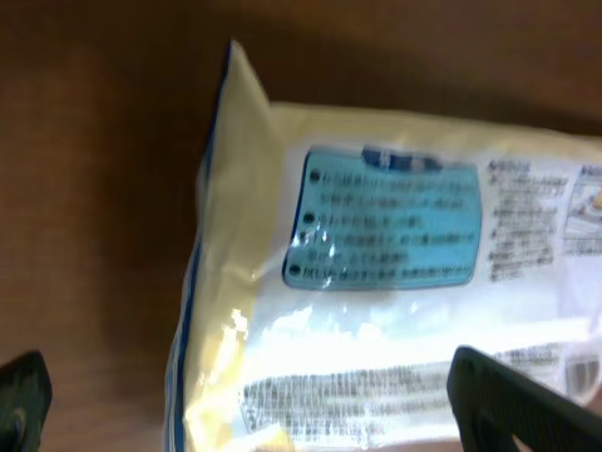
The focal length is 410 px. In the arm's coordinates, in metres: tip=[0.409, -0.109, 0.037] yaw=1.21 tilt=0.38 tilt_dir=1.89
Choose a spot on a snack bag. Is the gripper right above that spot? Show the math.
Snack bag: pixel (414, 234)
Where the gripper would land: (231, 340)
Error right in the picture ≈ 0.051 m
Error up in the picture ≈ 0.027 m
Picture right, in the arm's axes = (cos(yaw), sin(yaw)) = (cos(1.21), sin(1.21)) = (0.353, 0.936)
Picture up, in the arm's axes = (-sin(yaw), cos(yaw)) = (-0.936, 0.353)
Move = error right * picture right + error up * picture up = 0.051 * (0.353, 0.936) + 0.027 * (-0.936, 0.353) = (-0.007, 0.057) m
Target = tip + move = (0.409, -0.109) + (-0.007, 0.057) = (0.402, -0.052) m
Length of the move = sqrt((-0.007)^2 + 0.057^2) = 0.057 m
Lined up (within 0.02 m)? 0.057 >= 0.02, so no
